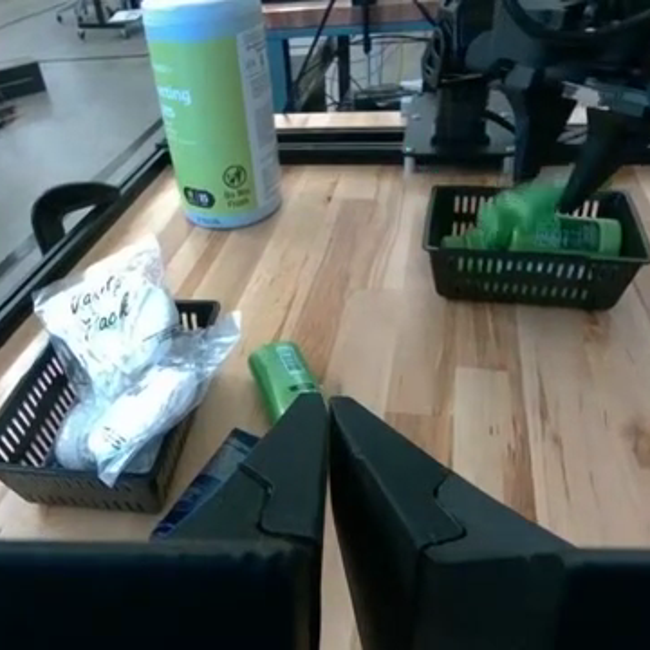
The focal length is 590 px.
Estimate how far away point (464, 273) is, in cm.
45.4
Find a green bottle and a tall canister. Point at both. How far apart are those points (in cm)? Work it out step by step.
Green bottle: pixel (278, 369), depth: about 40.0 cm
Tall canister: pixel (203, 33), depth: about 49.9 cm
Gap in the image plane: about 28.8 cm
Depth gap = 49.9 - 40.0 = 9.9 cm
Distance = sqrt(gap in the image plane^2 + depth gap^2) = sqrt(28.8^2 + 9.9^2) = 30.5 cm
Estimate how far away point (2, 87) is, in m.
4.395
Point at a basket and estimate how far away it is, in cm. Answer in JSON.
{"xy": [9, 452], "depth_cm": 35.3}
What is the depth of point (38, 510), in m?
0.360
